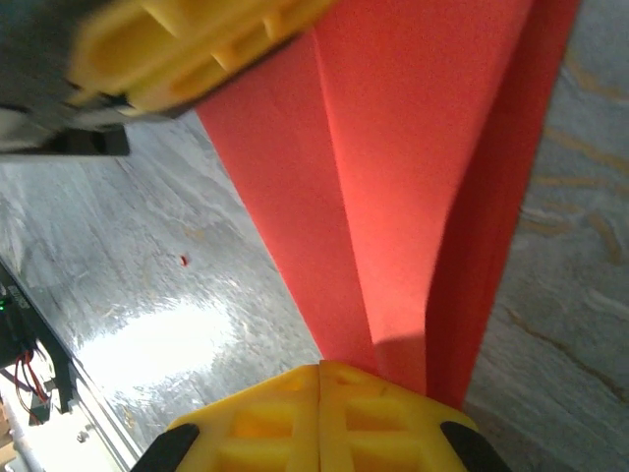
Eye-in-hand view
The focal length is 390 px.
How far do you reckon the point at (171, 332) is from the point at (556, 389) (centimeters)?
about 14.5 cm

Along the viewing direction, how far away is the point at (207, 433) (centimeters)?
about 6.1 cm

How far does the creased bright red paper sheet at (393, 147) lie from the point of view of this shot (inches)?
about 2.8 in

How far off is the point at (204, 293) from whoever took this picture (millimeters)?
about 139 mm

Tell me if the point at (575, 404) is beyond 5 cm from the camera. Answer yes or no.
yes

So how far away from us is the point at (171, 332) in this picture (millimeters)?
about 166 mm

